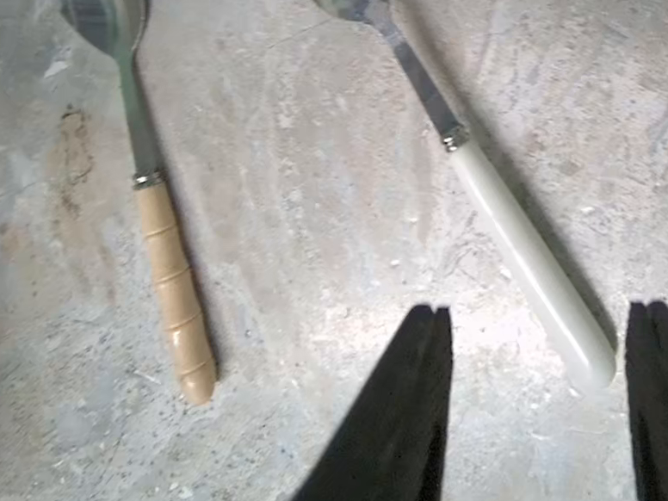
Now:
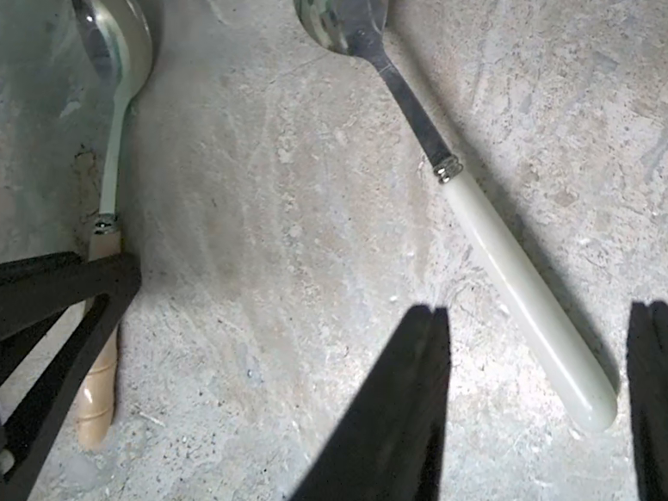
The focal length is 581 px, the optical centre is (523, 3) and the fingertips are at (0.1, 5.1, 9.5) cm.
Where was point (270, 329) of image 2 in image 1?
[269, 291]
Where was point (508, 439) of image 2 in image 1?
[507, 396]
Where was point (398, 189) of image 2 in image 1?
[401, 156]
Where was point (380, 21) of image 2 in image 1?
out of view
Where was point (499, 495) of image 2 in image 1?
[498, 448]
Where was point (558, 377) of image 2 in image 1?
[559, 337]
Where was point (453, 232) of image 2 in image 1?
[456, 199]
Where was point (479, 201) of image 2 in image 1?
[486, 170]
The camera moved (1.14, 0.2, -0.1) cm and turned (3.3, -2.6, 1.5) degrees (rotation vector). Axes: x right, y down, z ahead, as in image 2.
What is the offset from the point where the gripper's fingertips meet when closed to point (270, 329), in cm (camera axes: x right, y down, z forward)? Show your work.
Same point in image 1: (269, 291)
Lens distortion: small
Without the rotation = (269, 291) rotated by (-3.3, 2.6, -1.5) degrees = (301, 334)
Shift in x = 301 - 270 = 31 px
Pixels from centre = 301 - 523 = -222 px
Depth = (focal length * move right - pixels from centre * move ahead) / shift = (581 * 1.14 - (-222) * (-0.1)) / 31 = (662.34 - 22.2) / 31 = 640.14 / 31 = 20.6 cm
Right of the camera ≈ -9.0 cm
Down from the camera ≈ 10.8 cm
Offset = (right, down, depth) - fingertips = (-9.0, 10.8, 20.6) - (0.1, 5.1, 9.5) = (-9.1, 5.7, 11.1) cm
Would the fingertips close on that exact spot? no
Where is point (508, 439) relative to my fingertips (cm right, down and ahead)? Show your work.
Same point in image 1: (507, 396)
Lens distortion: small
Without the rotation = (507, 396) rotated by (-3.3, 2.6, -1.5) degrees = (544, 447)
Shift in x = 544 - 508 = 36 px
Pixels from centre = 544 - 523 = 21 px
Depth = (focal length * move right - pixels from centre * move ahead) / shift = (581 * 1.14 - 21 * (-0.1)) / 36 = (662.34 - (-2.1)) / 36 = 664.44 / 36 = 18.5 cm
Right of the camera ≈ -0.5 cm
Down from the camera ≈ 13.0 cm
Offset = (right, down, depth) - fingertips = (-0.5, 13.0, 18.5) - (0.1, 5.1, 9.5) = (-0.6, 7.9, 9.0) cm
Would the fingertips close on that exact spot? no
